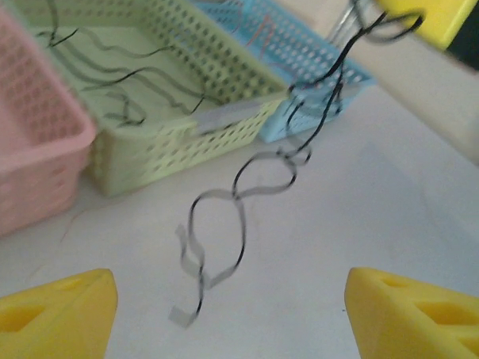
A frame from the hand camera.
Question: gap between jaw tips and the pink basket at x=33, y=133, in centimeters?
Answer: 23.8 cm.

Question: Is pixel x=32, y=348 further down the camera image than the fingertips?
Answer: Yes.

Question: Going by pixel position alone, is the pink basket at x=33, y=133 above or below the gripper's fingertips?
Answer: Above.

